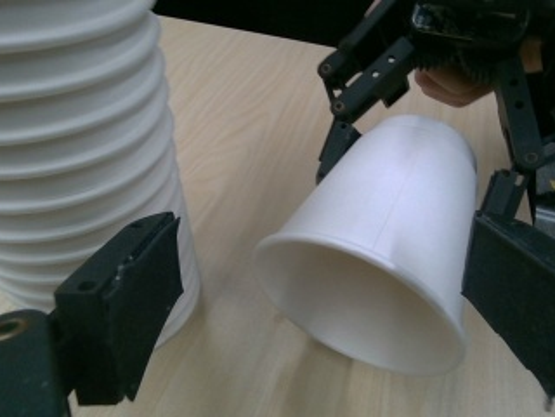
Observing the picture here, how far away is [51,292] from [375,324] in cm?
13.8

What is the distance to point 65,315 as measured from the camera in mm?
65

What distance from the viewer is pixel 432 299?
0.370 ft

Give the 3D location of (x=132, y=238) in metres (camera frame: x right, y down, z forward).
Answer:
(-0.031, 0.007, 0.082)

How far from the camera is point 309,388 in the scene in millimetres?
188

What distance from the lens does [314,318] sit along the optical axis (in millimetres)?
180

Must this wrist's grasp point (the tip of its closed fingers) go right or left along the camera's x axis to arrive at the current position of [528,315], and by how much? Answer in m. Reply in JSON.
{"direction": "right", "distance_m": 0.033}

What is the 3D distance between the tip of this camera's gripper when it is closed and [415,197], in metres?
0.046

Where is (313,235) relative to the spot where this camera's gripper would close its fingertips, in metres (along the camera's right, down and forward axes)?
(0.000, 0.001, 0.008)

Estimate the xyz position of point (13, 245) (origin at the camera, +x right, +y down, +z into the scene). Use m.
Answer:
(-0.090, 0.013, 0.129)

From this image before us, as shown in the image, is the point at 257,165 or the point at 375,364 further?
the point at 257,165

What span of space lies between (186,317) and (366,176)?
129mm

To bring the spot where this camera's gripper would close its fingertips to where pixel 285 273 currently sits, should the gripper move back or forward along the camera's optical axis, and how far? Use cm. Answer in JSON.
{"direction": "forward", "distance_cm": 5.5}

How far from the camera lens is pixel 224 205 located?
0.912 ft

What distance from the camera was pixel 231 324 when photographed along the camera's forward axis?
21.1 cm

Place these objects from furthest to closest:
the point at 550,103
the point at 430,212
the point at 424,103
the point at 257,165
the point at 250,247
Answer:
the point at 424,103 → the point at 257,165 → the point at 250,247 → the point at 550,103 → the point at 430,212

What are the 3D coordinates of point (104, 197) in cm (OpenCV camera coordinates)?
(-5.7, -0.4, 12.6)

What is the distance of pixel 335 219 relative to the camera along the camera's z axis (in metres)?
0.125

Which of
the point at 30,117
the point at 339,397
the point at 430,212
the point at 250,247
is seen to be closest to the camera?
the point at 30,117

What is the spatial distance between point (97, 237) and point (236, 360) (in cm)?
10.3

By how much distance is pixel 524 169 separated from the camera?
0.155 meters

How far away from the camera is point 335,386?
0.621ft

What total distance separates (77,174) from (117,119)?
0.070ft

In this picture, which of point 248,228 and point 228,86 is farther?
point 228,86

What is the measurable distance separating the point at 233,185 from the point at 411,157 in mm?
167

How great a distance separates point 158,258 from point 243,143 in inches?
10.18

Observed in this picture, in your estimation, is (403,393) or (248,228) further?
(248,228)
